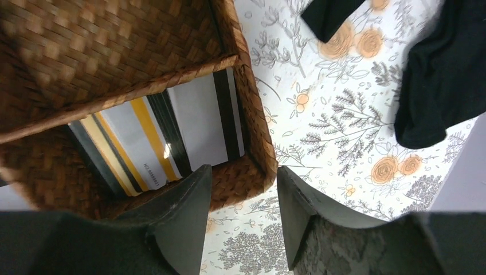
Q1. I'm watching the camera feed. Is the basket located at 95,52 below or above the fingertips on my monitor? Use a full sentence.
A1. The basket located at 95,52 appears above the fingertips in the picture.

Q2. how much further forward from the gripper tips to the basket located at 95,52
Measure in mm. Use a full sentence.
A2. The along-axis distance from the fingertips to the basket located at 95,52 works out to 93 millimetres.

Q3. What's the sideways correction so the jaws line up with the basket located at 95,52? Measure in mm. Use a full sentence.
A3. Laterally, the basket located at 95,52 lies away from the gripper tips by 116 millimetres left.

